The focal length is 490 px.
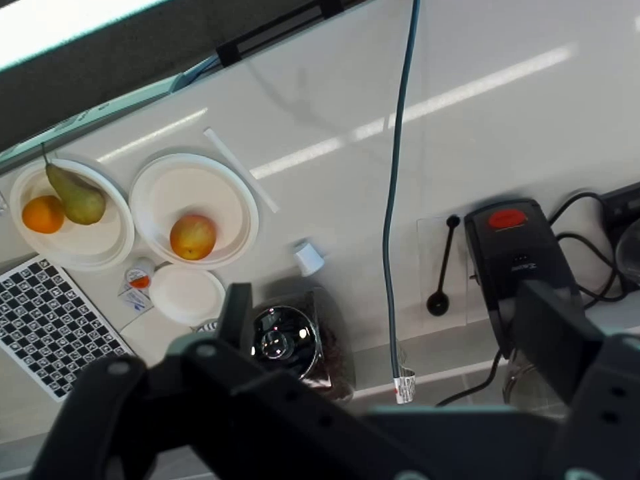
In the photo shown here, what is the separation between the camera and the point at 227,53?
791 mm

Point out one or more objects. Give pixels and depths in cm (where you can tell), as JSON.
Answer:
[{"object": "counter", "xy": [319, 187], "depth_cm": 80.5}, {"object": "cable", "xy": [395, 167]}]

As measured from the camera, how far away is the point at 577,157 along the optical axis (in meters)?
0.754

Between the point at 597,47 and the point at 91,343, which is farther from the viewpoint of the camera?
the point at 91,343

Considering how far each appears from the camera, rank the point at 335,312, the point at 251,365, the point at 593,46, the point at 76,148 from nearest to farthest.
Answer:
the point at 251,365 < the point at 593,46 < the point at 76,148 < the point at 335,312

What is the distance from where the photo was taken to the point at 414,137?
0.751 metres

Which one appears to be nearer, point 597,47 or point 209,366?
point 209,366

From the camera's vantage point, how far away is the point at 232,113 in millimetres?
747

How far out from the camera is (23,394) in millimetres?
1095

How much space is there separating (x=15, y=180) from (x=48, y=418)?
0.627 meters

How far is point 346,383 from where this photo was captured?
0.817 meters

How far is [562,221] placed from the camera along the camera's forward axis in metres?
0.807

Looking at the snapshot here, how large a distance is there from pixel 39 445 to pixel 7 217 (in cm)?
59.3

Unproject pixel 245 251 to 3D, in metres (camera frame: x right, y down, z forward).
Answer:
(-0.133, 0.020, 0.863)

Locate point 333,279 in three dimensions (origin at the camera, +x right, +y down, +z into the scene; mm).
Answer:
(23, 73, 904)

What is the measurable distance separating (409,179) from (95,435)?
0.738 metres

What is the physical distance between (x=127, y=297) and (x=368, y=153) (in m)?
0.549

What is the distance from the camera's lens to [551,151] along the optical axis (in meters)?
0.751
